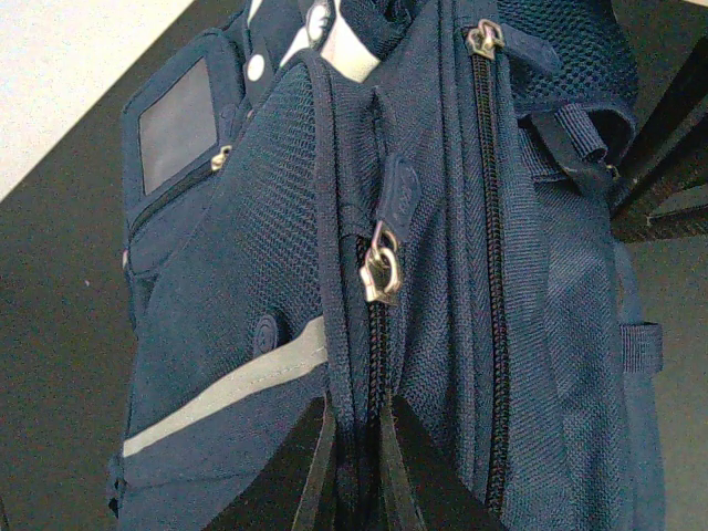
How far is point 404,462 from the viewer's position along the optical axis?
63 mm

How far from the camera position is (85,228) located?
461mm

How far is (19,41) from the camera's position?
44.7 cm

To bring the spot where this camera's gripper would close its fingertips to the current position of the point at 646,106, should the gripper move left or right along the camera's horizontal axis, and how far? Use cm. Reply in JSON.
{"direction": "right", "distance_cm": 19.2}

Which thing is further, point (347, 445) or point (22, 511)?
point (22, 511)

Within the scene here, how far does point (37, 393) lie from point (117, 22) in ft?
1.338

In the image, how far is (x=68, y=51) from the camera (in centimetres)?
47.5

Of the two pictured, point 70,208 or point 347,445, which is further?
point 70,208

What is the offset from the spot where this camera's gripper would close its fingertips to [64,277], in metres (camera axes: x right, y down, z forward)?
(-0.309, -0.024, 0.362)

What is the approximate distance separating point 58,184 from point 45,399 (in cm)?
24.0

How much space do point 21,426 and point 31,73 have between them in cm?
37.7

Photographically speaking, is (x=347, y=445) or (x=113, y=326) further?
(x=113, y=326)

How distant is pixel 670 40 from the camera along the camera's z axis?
11.51 inches

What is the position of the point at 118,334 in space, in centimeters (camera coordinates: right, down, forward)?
(-22.6, 6.3, 41.3)

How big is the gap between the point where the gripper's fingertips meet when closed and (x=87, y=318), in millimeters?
431

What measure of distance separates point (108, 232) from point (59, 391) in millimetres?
165

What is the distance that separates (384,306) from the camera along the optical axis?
89 mm

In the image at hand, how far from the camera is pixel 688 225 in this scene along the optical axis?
19.7 centimetres

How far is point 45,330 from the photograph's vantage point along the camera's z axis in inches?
17.78

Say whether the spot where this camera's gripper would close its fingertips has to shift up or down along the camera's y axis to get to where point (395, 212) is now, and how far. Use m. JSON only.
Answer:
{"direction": "up", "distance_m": 0.045}

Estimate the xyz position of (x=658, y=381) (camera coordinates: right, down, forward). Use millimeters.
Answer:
(182, 67, 258)

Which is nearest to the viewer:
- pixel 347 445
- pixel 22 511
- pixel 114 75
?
pixel 347 445

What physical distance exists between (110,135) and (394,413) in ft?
1.703

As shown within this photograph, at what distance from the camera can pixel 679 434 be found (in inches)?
9.81

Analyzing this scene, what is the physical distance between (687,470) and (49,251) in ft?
1.938

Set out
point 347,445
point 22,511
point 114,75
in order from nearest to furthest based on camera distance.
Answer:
point 347,445
point 22,511
point 114,75

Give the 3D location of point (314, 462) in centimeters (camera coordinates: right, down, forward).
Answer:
(-0.6, 2.8, 6.3)
